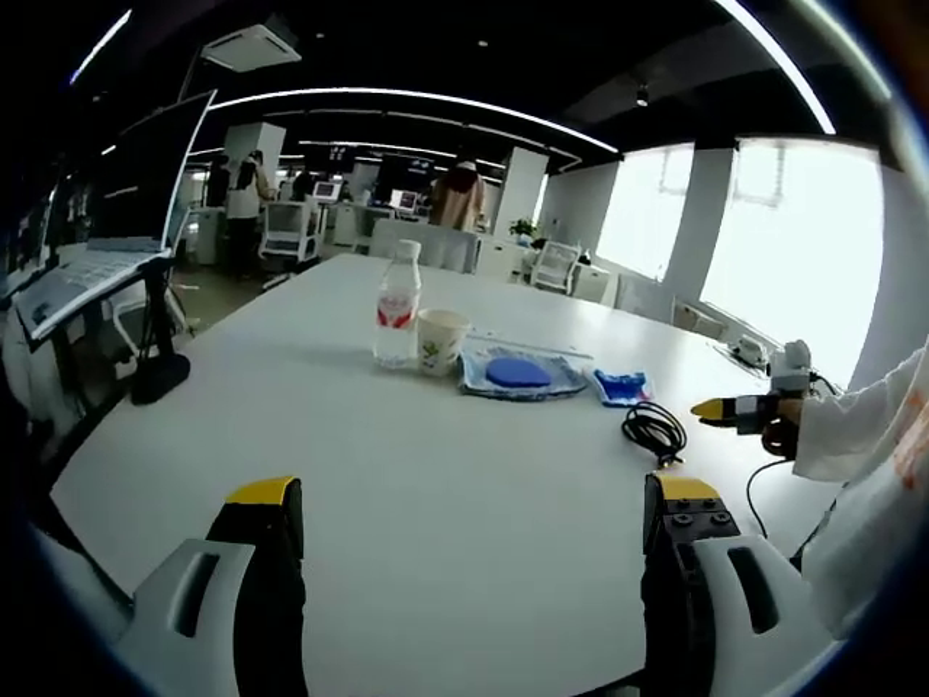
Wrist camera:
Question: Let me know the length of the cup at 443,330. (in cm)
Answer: around 9.5 cm

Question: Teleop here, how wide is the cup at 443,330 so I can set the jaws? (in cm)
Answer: Something like 5.9 cm.

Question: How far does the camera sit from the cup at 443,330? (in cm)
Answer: It's about 39.9 cm away.

